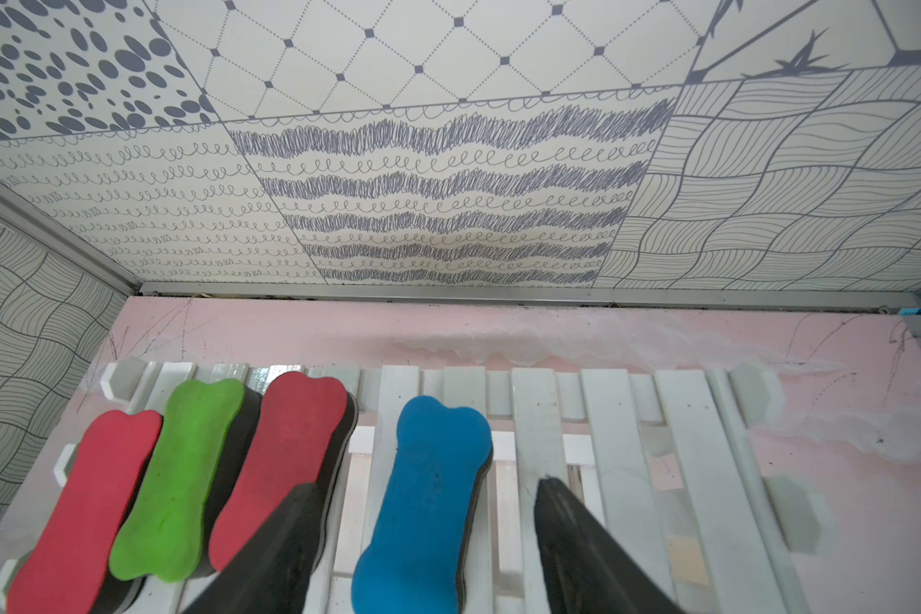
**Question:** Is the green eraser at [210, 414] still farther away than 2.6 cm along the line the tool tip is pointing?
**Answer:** yes

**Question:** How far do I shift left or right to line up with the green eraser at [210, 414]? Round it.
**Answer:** 9 cm to the left

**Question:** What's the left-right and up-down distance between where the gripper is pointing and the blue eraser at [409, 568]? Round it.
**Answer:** 0 cm to the left, 3 cm down

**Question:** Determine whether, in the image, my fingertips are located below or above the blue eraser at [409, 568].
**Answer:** above

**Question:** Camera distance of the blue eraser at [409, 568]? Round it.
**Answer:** 11 cm

